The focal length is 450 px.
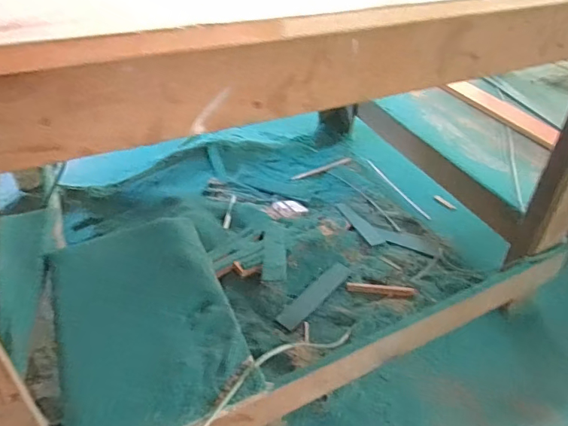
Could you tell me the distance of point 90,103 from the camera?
1.156 ft

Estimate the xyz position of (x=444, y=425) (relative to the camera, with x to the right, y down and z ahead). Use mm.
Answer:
(319, 419, 907)

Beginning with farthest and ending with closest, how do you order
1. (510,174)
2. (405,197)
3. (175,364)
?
(510,174) → (405,197) → (175,364)

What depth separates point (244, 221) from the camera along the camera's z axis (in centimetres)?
125.9

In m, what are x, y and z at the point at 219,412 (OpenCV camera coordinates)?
(-0.097, 0.303, 0.723)

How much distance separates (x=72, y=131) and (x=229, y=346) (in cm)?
52.1

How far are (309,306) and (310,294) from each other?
3.4cm

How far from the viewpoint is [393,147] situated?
1.622 meters

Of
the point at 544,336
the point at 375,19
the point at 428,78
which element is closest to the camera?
the point at 375,19

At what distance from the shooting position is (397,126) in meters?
1.612

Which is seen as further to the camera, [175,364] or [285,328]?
[285,328]

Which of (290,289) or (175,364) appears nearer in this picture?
(175,364)

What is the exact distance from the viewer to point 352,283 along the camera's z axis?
117.8cm

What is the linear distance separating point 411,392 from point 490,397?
0.170 m

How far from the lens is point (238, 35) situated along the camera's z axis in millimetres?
311

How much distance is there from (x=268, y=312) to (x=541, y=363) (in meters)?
0.637

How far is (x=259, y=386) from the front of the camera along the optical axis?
2.482 ft

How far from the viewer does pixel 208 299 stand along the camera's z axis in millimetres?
870

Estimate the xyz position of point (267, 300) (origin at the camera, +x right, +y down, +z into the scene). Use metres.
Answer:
(-0.038, 0.210, 1.116)

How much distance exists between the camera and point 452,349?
101.7cm

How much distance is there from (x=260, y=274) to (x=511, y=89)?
1664 mm

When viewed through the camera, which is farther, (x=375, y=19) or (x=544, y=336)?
(x=544, y=336)

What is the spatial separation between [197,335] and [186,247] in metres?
0.215
